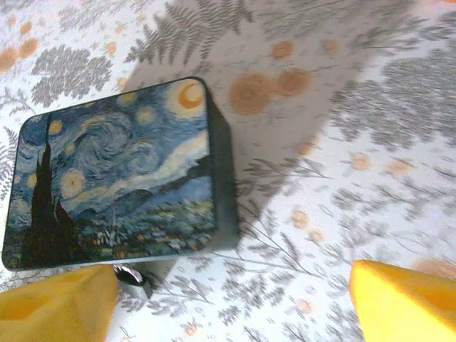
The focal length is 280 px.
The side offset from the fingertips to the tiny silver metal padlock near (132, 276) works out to 81 mm left.
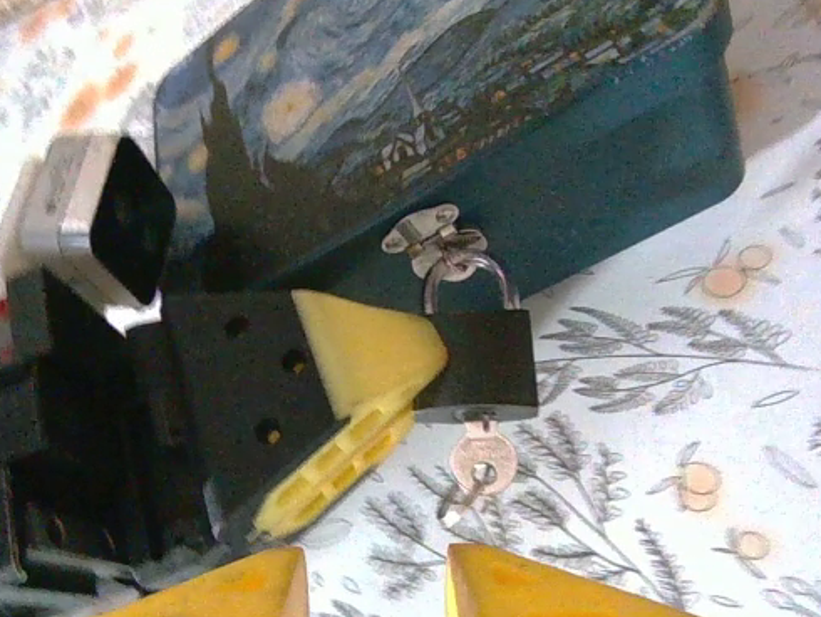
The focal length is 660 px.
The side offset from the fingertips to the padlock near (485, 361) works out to 28 mm right.
